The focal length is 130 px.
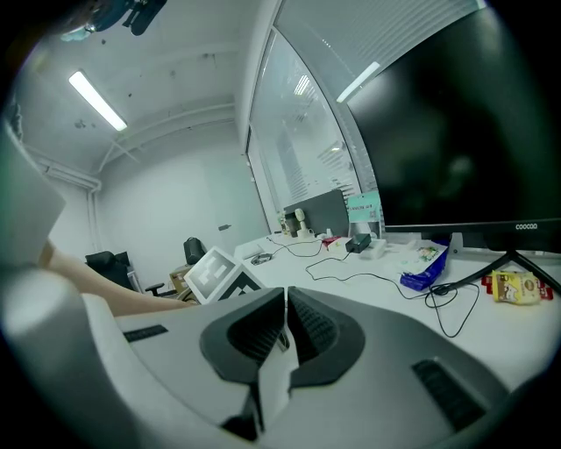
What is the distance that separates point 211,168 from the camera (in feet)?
7.627

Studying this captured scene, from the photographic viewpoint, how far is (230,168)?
95.04 inches

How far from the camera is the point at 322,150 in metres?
0.634

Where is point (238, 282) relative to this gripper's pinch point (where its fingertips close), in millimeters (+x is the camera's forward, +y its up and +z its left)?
(33, -15, 43)

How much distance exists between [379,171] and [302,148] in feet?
2.186

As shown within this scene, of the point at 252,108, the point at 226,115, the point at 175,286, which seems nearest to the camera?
the point at 252,108

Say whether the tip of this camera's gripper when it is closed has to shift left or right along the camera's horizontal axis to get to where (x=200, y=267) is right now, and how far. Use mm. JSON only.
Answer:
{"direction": "left", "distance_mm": 100}

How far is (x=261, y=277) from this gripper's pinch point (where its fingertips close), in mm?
428

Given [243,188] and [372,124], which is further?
[243,188]

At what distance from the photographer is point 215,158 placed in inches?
92.39

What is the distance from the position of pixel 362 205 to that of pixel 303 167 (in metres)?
0.526

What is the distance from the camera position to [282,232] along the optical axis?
1.380 meters

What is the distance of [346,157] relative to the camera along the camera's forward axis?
1.595 ft

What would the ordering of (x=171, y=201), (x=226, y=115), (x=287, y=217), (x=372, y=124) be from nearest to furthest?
(x=372, y=124) < (x=287, y=217) < (x=171, y=201) < (x=226, y=115)

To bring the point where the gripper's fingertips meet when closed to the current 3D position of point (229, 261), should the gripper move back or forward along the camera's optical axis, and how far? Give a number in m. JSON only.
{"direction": "forward", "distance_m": 0.044}

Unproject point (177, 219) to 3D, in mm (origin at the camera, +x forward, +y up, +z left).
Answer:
(2146, 63, 1999)

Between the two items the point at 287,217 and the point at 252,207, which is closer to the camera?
the point at 287,217

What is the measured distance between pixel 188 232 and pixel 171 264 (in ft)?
2.476

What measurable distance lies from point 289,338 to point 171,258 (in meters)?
2.921

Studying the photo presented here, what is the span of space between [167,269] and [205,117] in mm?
3277

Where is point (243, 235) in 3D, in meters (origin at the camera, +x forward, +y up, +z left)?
(2.445, -0.237, 0.738)

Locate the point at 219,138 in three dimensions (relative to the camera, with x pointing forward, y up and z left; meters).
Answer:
(2.379, 1.781, 1.326)

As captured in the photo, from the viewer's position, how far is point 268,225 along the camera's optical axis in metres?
2.556

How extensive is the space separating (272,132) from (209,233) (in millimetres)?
2024

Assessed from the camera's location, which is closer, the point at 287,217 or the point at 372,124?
the point at 372,124

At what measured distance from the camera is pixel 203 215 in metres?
2.275

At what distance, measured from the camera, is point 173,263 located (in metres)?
2.098
